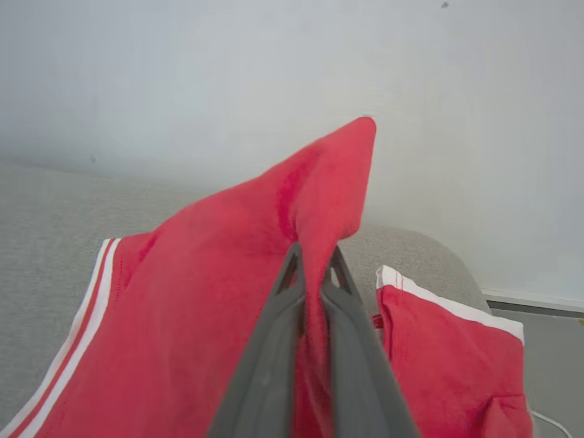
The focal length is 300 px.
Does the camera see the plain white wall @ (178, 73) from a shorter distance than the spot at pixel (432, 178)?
Yes

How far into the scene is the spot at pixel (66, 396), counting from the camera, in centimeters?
18.4 centimetres

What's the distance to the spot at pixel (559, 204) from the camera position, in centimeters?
43.8 centimetres

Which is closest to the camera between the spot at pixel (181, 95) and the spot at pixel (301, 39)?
The spot at pixel (301, 39)

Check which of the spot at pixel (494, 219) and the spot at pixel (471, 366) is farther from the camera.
The spot at pixel (494, 219)

